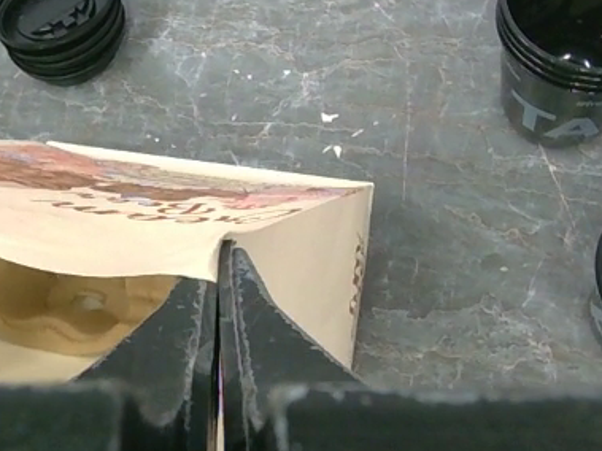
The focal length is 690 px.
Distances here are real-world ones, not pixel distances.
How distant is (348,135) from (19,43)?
0.231m

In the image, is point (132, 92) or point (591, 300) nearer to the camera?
point (591, 300)

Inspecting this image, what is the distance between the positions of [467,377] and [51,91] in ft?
1.140

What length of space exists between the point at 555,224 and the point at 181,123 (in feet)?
0.803

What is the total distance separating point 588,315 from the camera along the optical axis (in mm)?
393

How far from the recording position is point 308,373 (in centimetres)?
8.3

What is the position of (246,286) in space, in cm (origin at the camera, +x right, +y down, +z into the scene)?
(-0.9, 1.0, 11.6)

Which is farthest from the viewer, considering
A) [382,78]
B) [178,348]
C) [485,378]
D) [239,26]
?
[239,26]

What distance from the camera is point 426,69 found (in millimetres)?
455

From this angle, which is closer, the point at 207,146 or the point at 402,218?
the point at 402,218

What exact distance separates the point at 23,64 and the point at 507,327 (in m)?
0.358

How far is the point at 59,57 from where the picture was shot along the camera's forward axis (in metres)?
0.449

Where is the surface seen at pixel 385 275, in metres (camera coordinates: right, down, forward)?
(0.048, 0.029, 0.414)

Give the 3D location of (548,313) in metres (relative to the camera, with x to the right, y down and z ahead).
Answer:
(0.134, 0.048, 0.395)

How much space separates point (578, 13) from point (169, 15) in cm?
27.9

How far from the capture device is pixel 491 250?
16.17 inches

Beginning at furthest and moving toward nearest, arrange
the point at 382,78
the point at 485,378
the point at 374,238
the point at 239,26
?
the point at 239,26 → the point at 382,78 → the point at 374,238 → the point at 485,378

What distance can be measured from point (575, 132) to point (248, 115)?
0.658ft

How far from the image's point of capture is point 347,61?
0.465 m

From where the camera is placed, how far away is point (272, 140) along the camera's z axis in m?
0.454

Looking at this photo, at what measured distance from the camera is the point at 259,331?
9.6 cm

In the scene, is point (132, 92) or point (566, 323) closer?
point (566, 323)

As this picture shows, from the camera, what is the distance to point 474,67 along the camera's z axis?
451 mm
